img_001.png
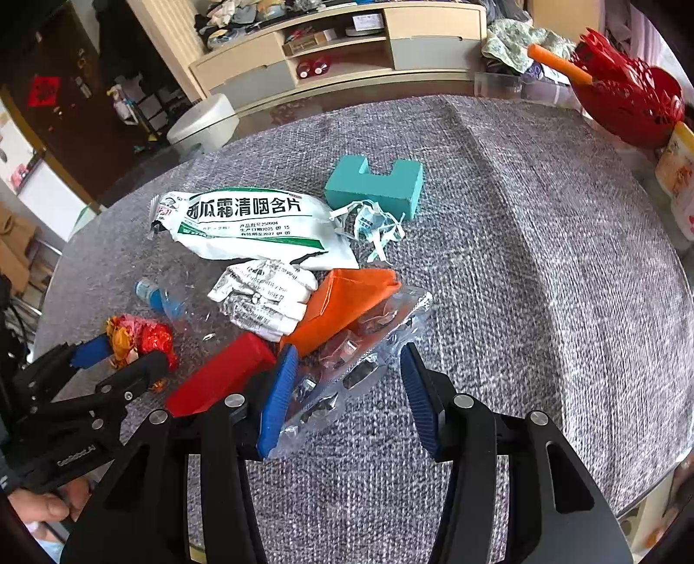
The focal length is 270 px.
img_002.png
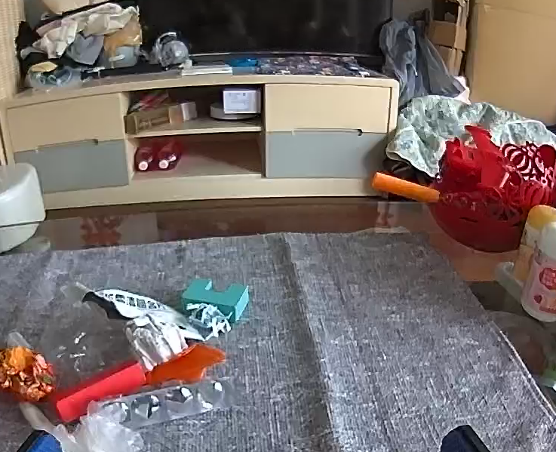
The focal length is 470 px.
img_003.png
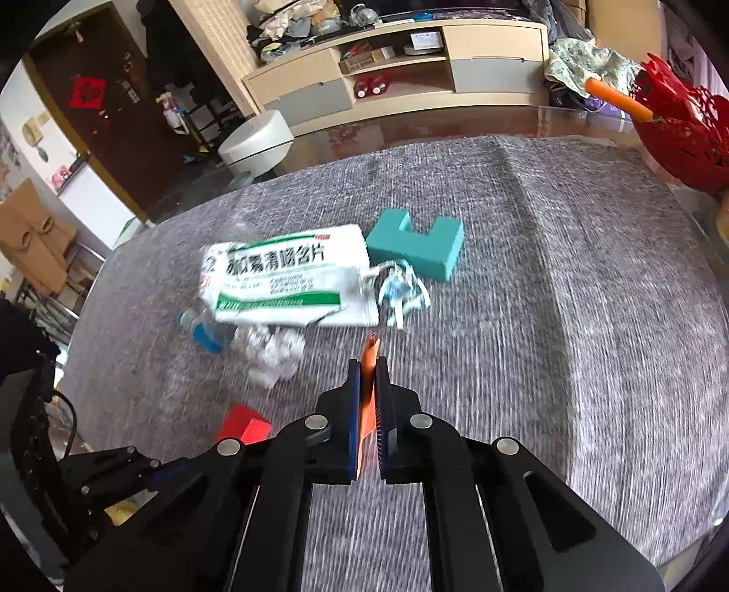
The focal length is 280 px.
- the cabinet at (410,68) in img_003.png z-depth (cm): 110.4
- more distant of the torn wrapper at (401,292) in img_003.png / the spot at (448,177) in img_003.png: spot at (448,177) in img_003.png
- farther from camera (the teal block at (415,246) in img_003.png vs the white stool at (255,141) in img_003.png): white stool
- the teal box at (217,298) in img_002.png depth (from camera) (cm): 45.0
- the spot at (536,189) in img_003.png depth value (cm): 19.0
